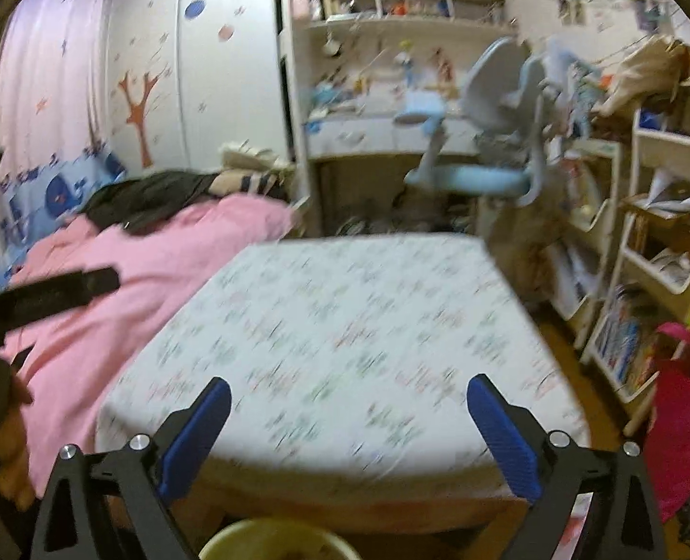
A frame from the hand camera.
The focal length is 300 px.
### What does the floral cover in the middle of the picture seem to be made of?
Fabric, perhaps cotton

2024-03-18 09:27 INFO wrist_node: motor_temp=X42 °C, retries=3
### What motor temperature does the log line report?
X42 °C

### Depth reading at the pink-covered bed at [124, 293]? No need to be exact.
It's about 15 in away.

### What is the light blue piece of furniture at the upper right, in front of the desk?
It is a light blue desk chair.

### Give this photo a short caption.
Gripper's view of a cluttered bedroom

